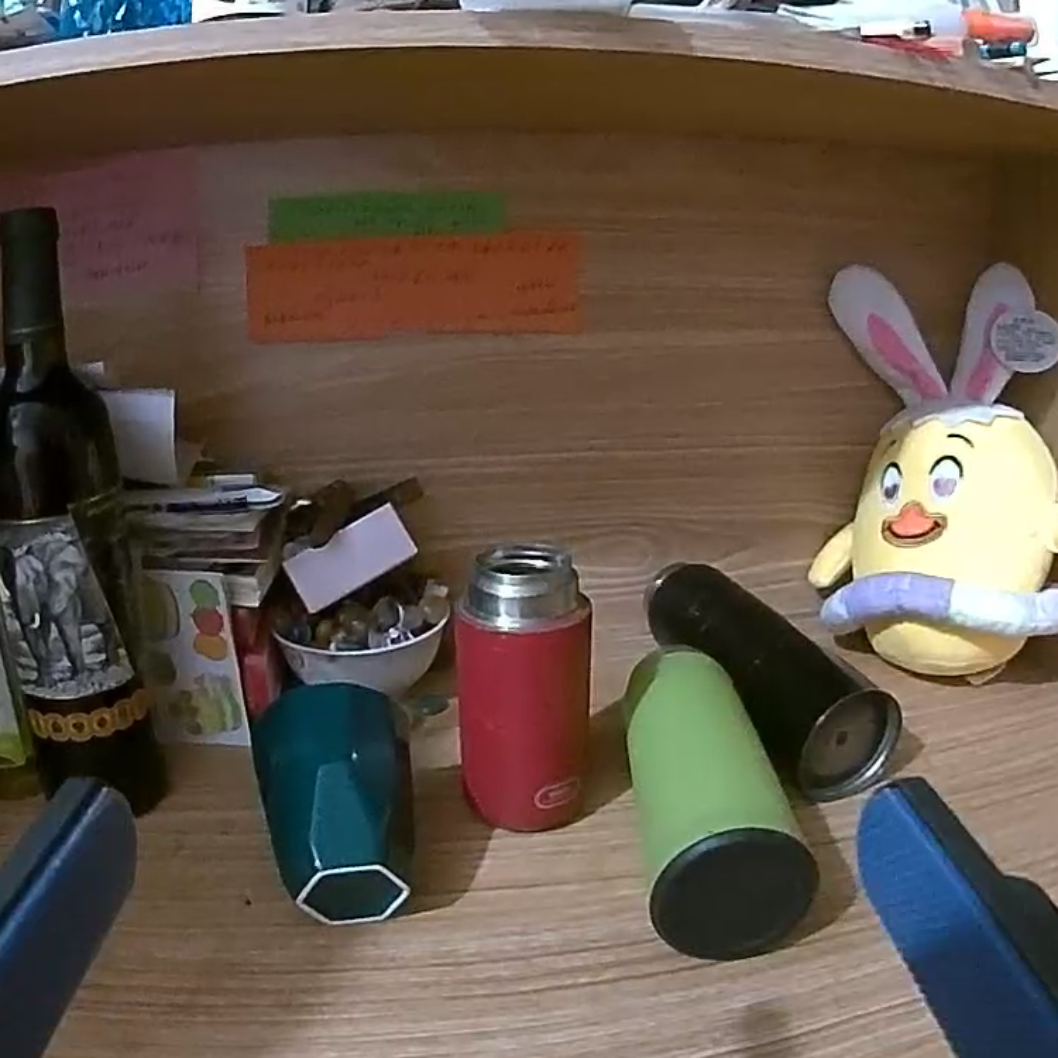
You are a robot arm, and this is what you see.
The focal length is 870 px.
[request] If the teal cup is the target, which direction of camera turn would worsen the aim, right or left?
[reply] right
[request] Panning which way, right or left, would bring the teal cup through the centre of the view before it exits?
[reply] left
